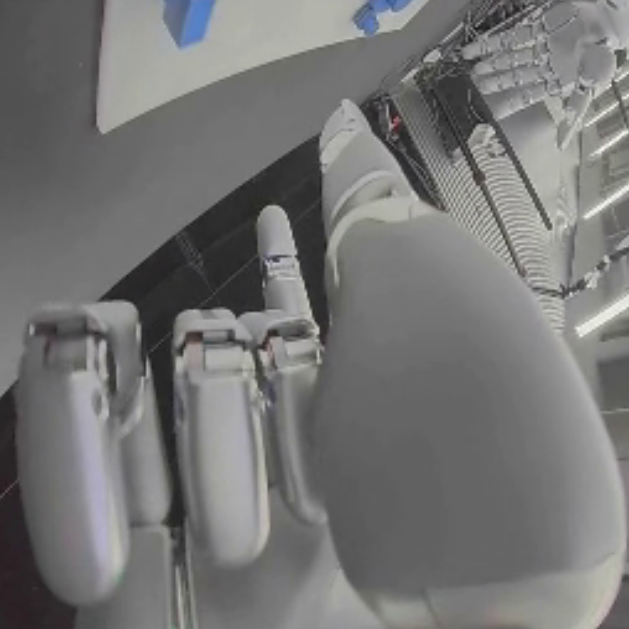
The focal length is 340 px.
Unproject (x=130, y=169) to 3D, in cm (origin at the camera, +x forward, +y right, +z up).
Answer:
(22.4, -14.2, 8.4)

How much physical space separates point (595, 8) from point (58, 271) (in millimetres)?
609

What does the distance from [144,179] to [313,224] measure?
0.686 metres

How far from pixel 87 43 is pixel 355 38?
0.959 ft

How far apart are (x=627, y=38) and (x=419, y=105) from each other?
966 millimetres

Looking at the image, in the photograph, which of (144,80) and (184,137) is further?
(184,137)

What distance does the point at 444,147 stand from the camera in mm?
1148

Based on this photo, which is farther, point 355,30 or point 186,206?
point 186,206

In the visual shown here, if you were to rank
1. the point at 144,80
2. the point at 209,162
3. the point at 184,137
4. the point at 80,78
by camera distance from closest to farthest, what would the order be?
the point at 80,78, the point at 144,80, the point at 184,137, the point at 209,162

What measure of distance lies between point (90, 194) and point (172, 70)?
0.100m

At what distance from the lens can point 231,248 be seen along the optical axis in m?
0.825

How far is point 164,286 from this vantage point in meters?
0.742

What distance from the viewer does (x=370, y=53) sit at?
15.84 inches

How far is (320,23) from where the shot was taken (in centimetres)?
22.9

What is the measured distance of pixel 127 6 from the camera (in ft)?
0.332

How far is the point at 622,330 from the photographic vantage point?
8.763 ft

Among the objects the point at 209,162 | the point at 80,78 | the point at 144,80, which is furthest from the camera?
the point at 209,162

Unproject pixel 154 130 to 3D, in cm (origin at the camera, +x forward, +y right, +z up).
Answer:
(20.7, -11.5, 10.1)

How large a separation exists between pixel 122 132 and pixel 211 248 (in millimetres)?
633

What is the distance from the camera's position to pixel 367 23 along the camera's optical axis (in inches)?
9.83

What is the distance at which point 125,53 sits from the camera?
12.3cm

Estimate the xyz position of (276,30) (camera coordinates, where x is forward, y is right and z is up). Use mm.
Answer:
(198, -31, 156)

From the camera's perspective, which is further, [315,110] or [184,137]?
[315,110]
